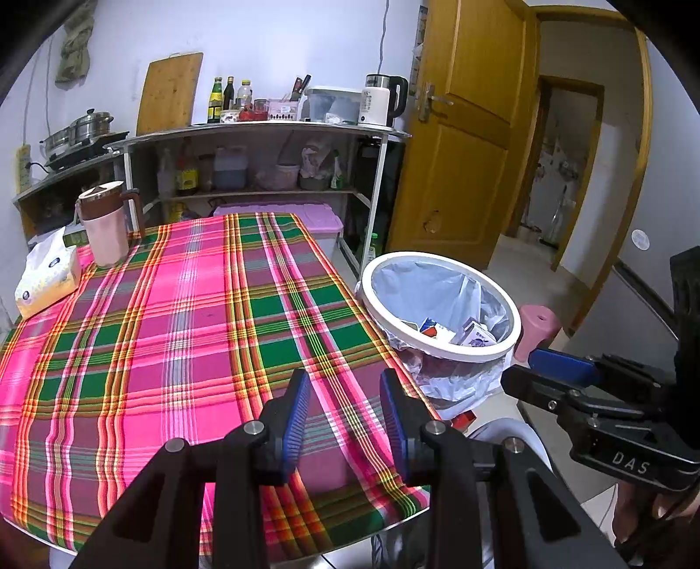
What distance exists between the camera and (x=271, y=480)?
66 millimetres

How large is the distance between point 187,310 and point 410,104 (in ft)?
3.819

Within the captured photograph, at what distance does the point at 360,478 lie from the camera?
0.165 metres

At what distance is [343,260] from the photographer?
4.824ft

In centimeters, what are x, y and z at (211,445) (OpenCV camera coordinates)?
(-4.5, 4.6, 7.1)

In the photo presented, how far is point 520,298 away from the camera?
57.75 inches

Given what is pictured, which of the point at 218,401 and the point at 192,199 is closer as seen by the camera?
the point at 218,401

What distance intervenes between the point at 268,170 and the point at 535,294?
1823mm

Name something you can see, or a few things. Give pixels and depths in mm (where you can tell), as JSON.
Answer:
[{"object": "plaid tablecloth", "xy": [197, 328], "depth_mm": 260}, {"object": "white-rimmed trash bin", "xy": [460, 352], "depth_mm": 272}, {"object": "tissue box", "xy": [46, 275]}, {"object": "pink lidded jug", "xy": [105, 223]}]

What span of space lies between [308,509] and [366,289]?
263mm

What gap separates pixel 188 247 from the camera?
0.399 meters

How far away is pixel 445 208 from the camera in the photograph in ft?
4.031

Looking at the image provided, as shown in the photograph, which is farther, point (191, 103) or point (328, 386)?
point (191, 103)

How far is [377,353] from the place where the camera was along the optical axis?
268 mm

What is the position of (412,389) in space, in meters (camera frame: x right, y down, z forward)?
(0.061, 0.078, 0.237)

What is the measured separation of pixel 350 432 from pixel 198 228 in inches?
18.39

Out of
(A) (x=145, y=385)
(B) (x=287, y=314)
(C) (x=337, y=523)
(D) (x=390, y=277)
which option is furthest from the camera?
(D) (x=390, y=277)

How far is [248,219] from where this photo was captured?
505 mm
